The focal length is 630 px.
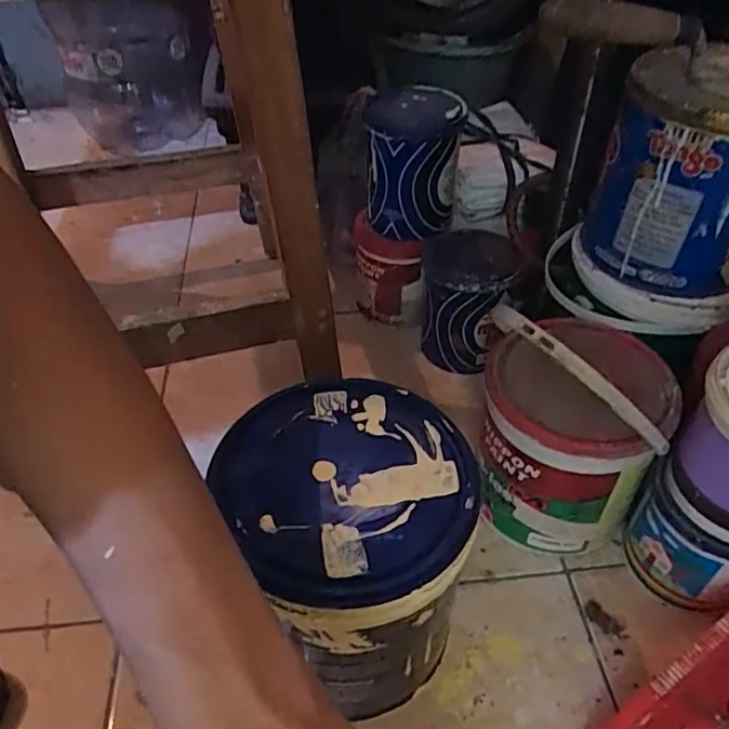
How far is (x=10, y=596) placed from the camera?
556 millimetres

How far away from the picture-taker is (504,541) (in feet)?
1.921

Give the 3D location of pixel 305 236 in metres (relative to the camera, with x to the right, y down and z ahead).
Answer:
(-0.052, -0.113, 0.553)

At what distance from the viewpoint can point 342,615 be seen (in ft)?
1.160

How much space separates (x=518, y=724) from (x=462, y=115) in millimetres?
556

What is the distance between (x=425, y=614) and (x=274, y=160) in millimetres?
346

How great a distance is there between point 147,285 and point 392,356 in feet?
1.211

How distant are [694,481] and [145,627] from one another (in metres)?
0.400

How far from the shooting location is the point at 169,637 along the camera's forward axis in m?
0.210

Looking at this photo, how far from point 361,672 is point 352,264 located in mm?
577

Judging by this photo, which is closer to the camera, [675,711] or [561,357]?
[561,357]

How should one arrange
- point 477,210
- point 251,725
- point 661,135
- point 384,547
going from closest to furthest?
point 251,725 → point 384,547 → point 661,135 → point 477,210

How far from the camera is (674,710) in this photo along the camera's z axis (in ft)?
1.573

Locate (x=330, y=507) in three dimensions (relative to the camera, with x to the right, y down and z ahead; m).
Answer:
(-0.021, 0.090, 0.393)

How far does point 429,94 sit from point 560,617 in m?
0.527

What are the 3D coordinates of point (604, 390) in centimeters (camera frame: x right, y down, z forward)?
(16.1, 1.8, 42.1)

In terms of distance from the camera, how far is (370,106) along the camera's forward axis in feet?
2.162

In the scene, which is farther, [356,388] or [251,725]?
[356,388]

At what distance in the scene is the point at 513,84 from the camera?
1025 mm

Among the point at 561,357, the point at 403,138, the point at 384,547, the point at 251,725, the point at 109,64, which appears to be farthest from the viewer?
the point at 109,64

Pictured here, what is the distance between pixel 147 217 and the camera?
98.4 cm

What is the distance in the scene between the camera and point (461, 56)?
88.8 cm

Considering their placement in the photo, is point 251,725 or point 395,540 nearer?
point 251,725
